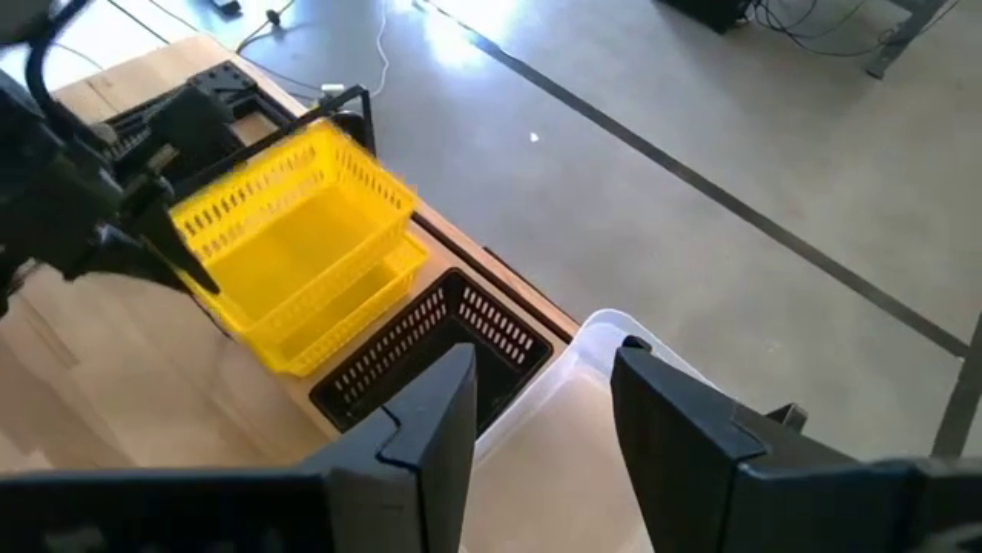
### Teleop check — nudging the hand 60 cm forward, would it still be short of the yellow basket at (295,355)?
No.

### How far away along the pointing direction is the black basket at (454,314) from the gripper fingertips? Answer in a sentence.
Only counting the approach direction, the black basket at (454,314) is forward of the fingertip plane by 13.3 in.

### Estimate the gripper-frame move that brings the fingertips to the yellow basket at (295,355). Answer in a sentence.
Measured from the fingertips in the tool frame, the yellow basket at (295,355) lies 7.5 in left, 6.3 in down and 11.3 in forward.

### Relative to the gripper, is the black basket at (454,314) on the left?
Yes.

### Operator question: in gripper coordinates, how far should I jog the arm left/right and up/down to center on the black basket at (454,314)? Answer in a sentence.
The in-plane displacement from the gripper axis to the black basket at (454,314) amounts to 2.1 in left and 5.7 in down.

